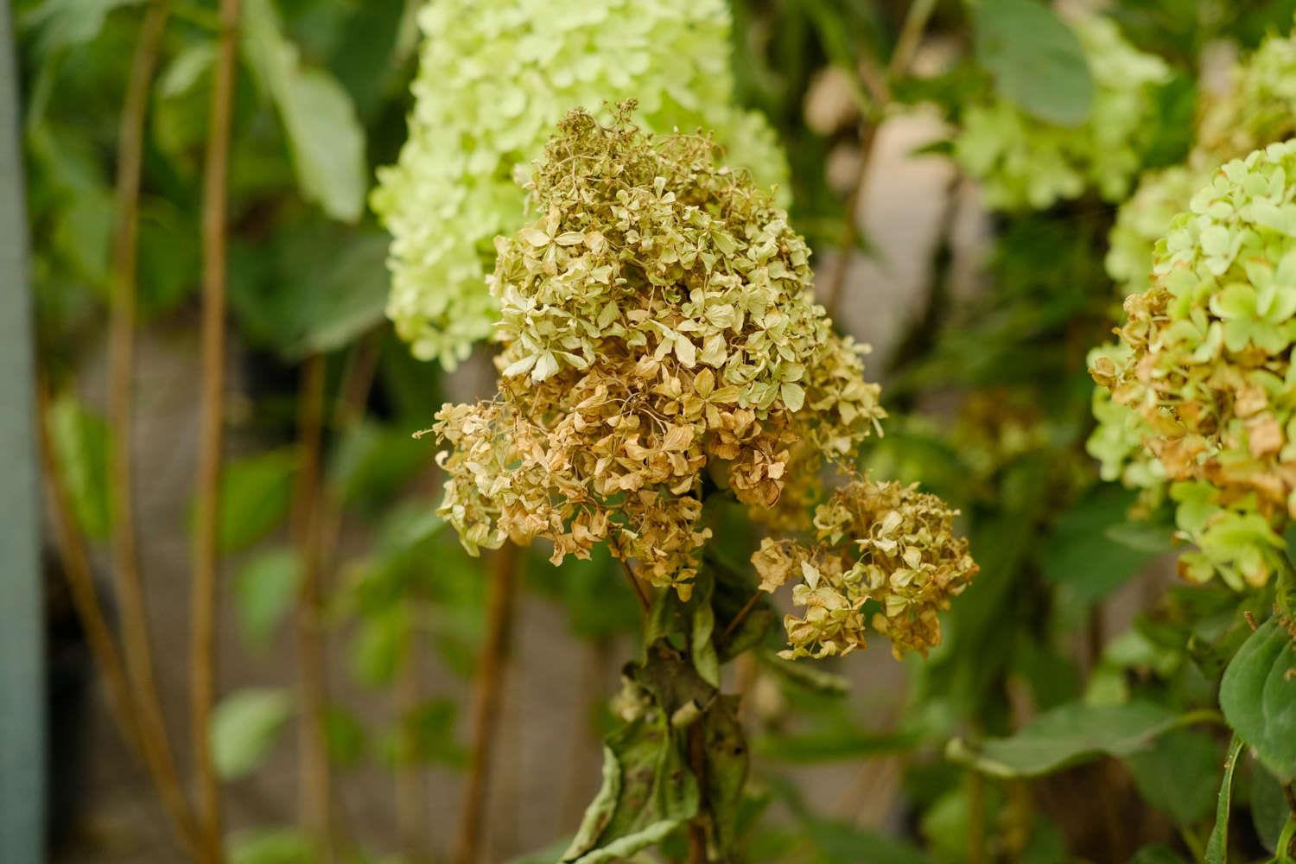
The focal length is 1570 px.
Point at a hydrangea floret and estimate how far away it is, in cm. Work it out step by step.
Position in the image: (652, 362)
Opposite edges: (640, 575), (676, 136)
Apparent span = sqrt((676 - 640)^2 + (575 - 136)^2) = 440 px
Actual span: about 15.5 cm
Depth = focal length * actual span / apparent span = 1570 * 15.5 / 440 = 55.3 cm
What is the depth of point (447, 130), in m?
0.649
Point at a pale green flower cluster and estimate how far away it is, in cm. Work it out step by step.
Position in the image: (1065, 150)
Opposite edges: (985, 187), (1166, 67)
Apparent span = sqrt((1166 - 985)^2 + (187 - 67)^2) = 217 px
Actual span: about 11.3 cm
Depth = focal length * actual span / apparent span = 1570 * 11.3 / 217 = 81.8 cm
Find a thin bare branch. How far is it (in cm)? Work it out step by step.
Position in the image: (98, 620)
Opposite edges: (36, 380), (188, 850)
Apparent span = sqrt((188 - 36)^2 + (850 - 380)^2) = 494 px
Actual span: about 28.8 cm
Depth = focal length * actual span / apparent span = 1570 * 28.8 / 494 = 91.5 cm
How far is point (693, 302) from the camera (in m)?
0.550
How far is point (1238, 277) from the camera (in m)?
0.538
